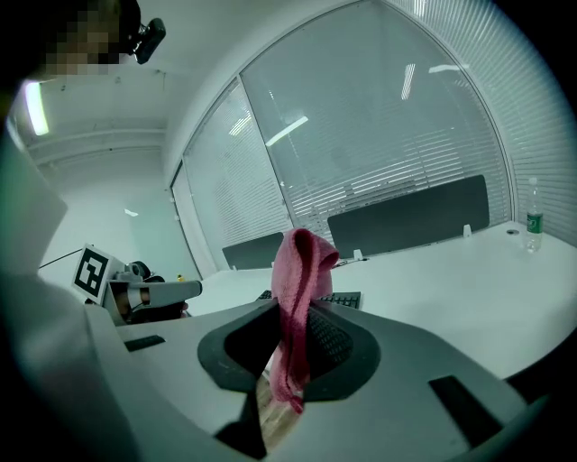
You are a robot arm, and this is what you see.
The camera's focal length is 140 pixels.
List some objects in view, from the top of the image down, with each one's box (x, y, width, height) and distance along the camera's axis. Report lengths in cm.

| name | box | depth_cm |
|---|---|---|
| dark gray desk divider | [223, 232, 60, 38] | 101.5 |
| black keyboard | [257, 291, 104, 19] | 37.3 |

